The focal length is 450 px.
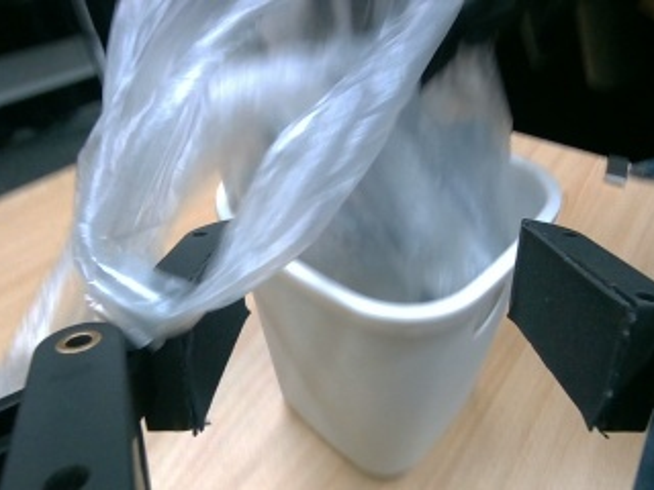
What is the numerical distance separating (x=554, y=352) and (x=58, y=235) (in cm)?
46.2

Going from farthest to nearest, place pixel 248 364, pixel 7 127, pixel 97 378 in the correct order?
pixel 7 127
pixel 248 364
pixel 97 378

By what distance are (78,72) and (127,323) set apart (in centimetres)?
228.5

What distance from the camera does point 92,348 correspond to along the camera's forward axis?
68mm

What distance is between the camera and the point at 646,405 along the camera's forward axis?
73mm

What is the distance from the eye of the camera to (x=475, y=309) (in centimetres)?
16.4

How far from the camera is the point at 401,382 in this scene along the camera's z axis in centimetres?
18.5

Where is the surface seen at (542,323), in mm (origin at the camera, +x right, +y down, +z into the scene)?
(46, 17, 92)

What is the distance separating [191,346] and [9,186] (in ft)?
6.953

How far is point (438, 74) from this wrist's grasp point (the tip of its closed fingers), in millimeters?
94

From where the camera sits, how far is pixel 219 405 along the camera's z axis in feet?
0.949

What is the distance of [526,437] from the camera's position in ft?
0.864

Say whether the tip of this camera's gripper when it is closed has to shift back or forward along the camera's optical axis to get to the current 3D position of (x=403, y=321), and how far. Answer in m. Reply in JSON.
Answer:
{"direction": "forward", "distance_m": 0.041}

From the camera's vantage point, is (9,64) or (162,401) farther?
(9,64)

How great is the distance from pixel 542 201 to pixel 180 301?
17.2 cm

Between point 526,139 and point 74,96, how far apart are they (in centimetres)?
227.9

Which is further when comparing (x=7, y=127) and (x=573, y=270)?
(x=7, y=127)

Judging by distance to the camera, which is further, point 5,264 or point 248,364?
point 5,264

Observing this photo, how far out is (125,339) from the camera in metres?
0.073

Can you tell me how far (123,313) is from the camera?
0.075 m

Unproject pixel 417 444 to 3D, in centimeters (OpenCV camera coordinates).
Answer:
(4.8, 10.6, 23.3)

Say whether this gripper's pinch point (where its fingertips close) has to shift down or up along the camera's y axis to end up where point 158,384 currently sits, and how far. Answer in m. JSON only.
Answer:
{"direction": "down", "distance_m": 0.017}

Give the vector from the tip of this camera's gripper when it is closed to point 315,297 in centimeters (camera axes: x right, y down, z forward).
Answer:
(-1.8, 1.2, 5.6)

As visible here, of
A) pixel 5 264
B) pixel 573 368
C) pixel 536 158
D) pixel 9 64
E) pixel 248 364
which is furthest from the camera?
pixel 9 64

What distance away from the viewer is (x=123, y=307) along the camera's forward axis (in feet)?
0.246

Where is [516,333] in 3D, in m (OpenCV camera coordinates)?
(0.139, 0.065, 0.321)

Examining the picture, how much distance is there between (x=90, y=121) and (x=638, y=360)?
8.313 feet
